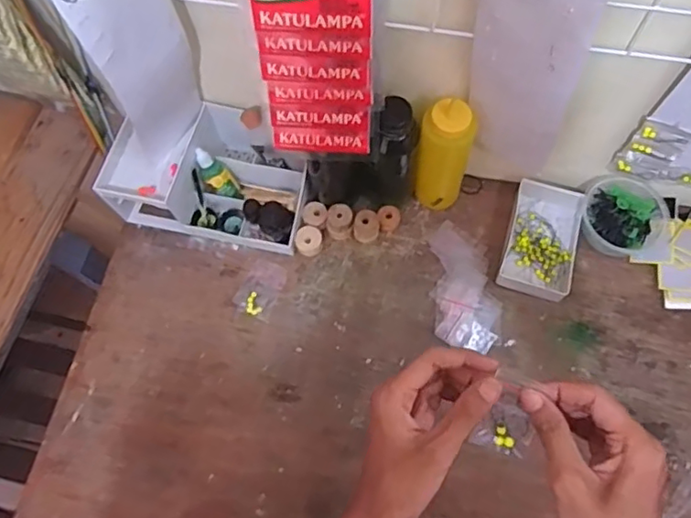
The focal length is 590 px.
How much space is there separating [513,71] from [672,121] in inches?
6.92

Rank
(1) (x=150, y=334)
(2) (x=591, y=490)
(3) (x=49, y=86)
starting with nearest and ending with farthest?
(2) (x=591, y=490) → (3) (x=49, y=86) → (1) (x=150, y=334)

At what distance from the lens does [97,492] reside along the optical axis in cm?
67.2

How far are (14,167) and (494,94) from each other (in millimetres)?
572

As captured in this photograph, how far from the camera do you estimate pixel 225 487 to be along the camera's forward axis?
66.9cm

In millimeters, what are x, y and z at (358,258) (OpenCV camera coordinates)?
(18, -3, 749)

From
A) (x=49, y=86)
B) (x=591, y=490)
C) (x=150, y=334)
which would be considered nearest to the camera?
(x=591, y=490)

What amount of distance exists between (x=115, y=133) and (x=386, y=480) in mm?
528

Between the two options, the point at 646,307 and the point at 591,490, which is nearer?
the point at 591,490

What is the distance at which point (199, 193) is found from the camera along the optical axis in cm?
73.8

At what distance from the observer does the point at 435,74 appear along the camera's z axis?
22.83 inches

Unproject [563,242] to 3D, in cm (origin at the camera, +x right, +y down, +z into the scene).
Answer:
(27.8, -2.2, 73.3)

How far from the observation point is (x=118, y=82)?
528mm

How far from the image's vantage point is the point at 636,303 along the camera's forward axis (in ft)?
2.32

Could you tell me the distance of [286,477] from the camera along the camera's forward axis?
0.67 meters

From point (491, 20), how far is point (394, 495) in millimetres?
378

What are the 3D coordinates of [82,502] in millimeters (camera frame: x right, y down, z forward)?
(-273, 251, 667)

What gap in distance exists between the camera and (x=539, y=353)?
697 mm

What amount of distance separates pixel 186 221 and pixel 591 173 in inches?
20.08

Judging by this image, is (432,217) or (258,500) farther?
(432,217)

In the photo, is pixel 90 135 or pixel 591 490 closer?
pixel 591 490

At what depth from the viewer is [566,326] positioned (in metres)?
0.71

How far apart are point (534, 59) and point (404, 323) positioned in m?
0.35
